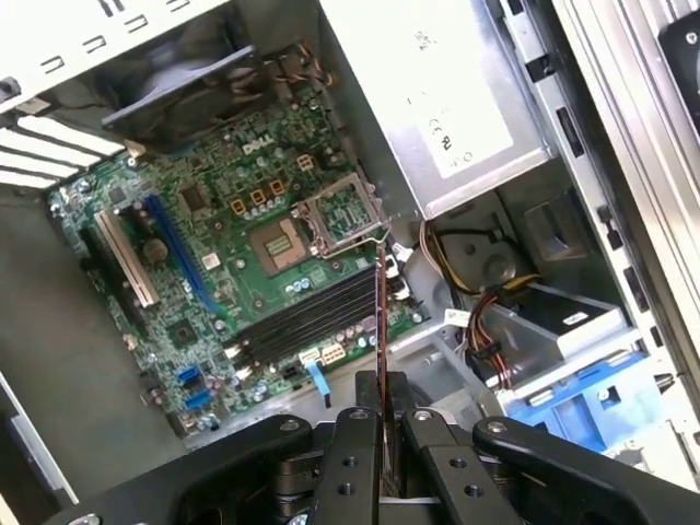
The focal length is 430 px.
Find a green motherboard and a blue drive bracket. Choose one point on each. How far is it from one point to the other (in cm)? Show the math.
Green motherboard: at (220, 235), depth ≈ 37.0 cm
Blue drive bracket: at (598, 407), depth ≈ 23.5 cm
Difference in the image plane ≈ 26.9 cm
Depth difference = 37.0 - 23.5 = 13.5 cm
Total distance = sqrt(difference in the image plane^2 + depth difference^2) = sqrt(26.9^2 + 13.5^2) = 30.1 cm
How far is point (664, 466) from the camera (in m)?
0.250
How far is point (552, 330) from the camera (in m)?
0.254
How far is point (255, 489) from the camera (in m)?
0.101
